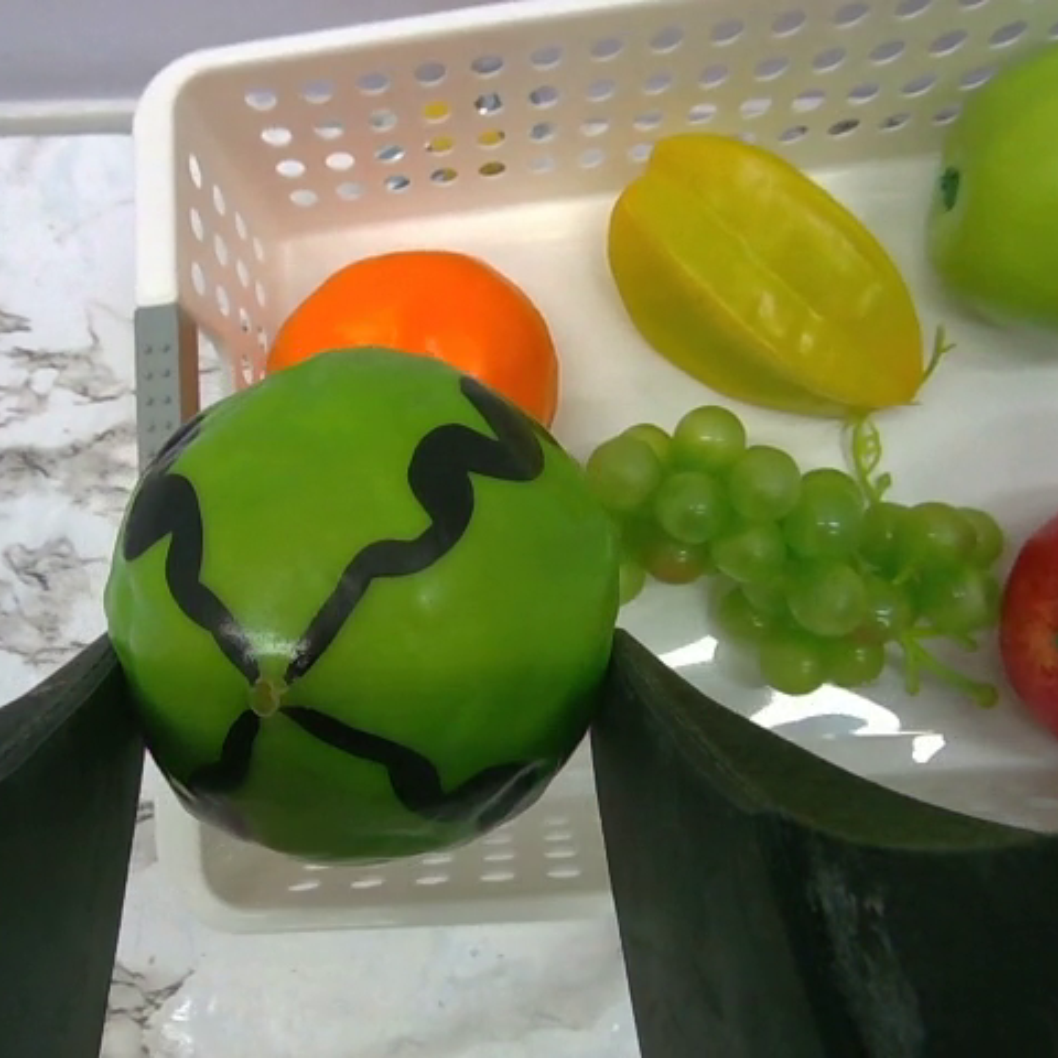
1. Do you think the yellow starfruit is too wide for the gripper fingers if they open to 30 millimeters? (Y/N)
Y
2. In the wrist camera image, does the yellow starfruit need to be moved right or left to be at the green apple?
Right
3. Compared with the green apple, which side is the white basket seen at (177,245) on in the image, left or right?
Left
